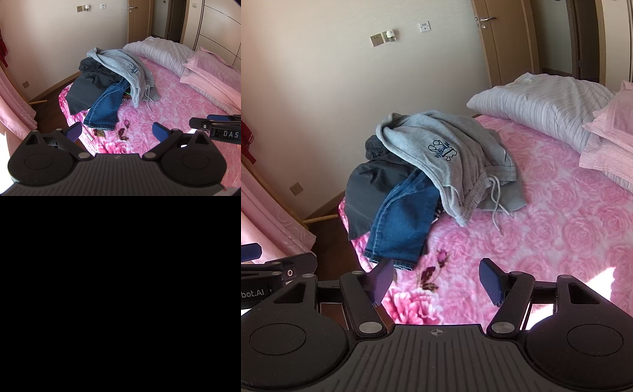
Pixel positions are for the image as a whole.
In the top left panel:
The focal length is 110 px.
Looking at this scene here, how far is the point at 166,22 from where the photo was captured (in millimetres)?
2250

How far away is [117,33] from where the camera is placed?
67.85 inches

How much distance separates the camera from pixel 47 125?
3.845 ft

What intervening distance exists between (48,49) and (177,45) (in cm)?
157.4

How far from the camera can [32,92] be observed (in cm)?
129.3

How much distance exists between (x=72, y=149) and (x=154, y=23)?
8.885 ft

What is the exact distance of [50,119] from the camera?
1.231 meters

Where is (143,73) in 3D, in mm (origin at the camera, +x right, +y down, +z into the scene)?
(143, -122, 601)

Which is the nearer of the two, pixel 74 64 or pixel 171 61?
pixel 171 61

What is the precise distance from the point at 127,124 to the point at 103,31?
4.999 ft

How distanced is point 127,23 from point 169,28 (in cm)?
150.0

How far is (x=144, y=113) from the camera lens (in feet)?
2.048

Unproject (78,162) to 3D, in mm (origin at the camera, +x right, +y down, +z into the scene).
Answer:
(-23, 40, 55)

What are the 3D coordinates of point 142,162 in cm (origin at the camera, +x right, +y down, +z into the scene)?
(1.4, 3.8, 5.4)

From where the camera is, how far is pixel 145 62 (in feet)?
3.231

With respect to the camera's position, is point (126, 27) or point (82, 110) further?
point (126, 27)

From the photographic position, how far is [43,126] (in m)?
1.155

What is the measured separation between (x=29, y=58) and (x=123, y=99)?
4.218 ft

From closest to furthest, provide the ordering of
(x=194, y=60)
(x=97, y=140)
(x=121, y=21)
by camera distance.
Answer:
(x=97, y=140)
(x=194, y=60)
(x=121, y=21)

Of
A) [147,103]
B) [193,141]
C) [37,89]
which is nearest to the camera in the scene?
[193,141]

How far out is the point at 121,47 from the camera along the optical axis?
1.978m

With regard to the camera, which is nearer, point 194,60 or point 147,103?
point 147,103

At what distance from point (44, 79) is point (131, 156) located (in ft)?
5.529
